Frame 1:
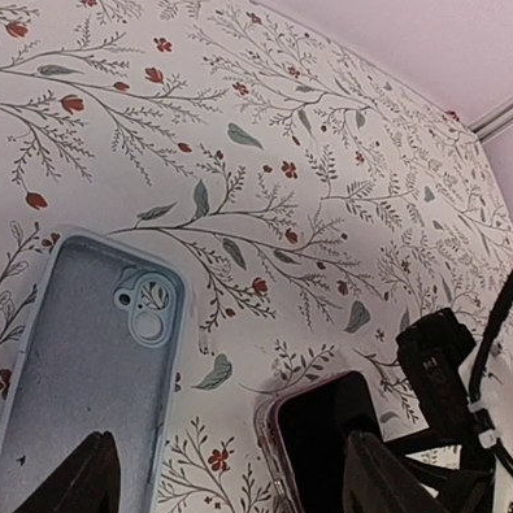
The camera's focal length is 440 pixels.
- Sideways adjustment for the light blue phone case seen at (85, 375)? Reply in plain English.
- I'd say 6.8 cm left.
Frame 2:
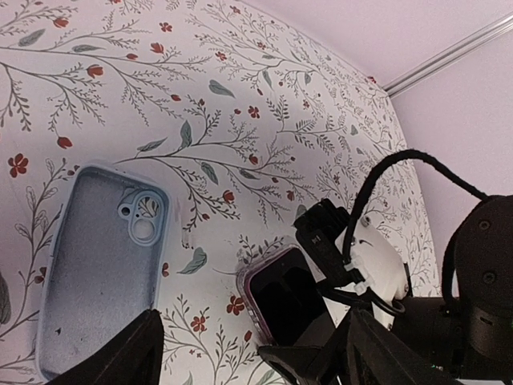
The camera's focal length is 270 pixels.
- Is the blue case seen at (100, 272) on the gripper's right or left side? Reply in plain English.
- Going by the photo, left.
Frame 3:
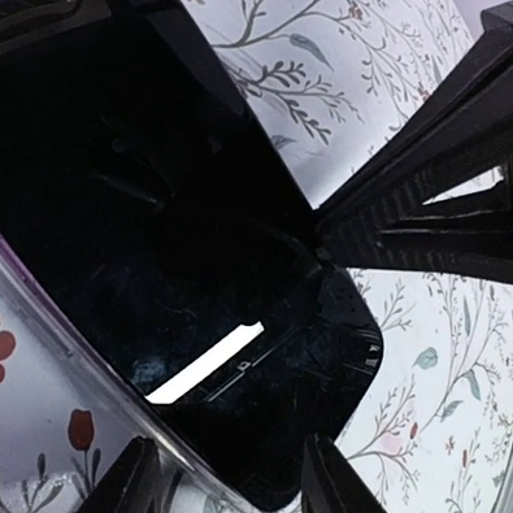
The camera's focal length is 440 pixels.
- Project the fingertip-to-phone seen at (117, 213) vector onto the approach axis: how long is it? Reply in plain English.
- I'd say 2.2 cm.
